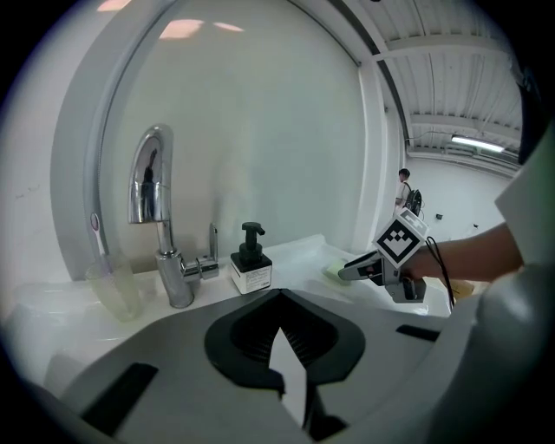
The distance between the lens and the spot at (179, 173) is 0.302 m.
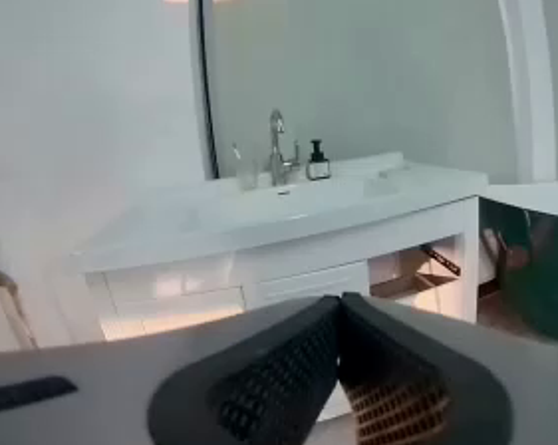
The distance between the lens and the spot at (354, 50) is 1.128 m.
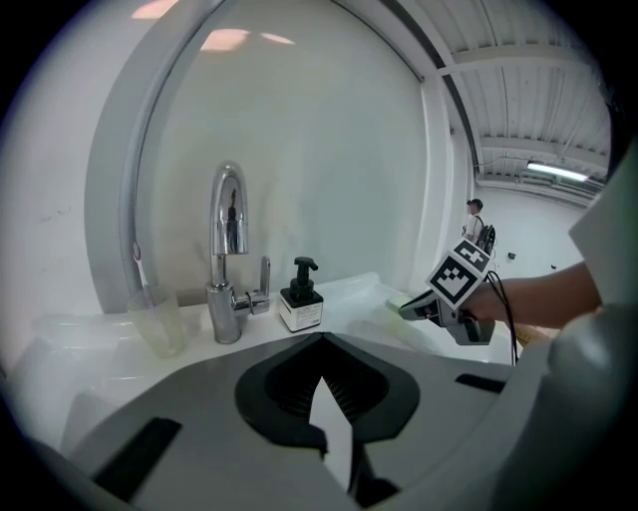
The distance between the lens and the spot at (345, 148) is 0.509 m.
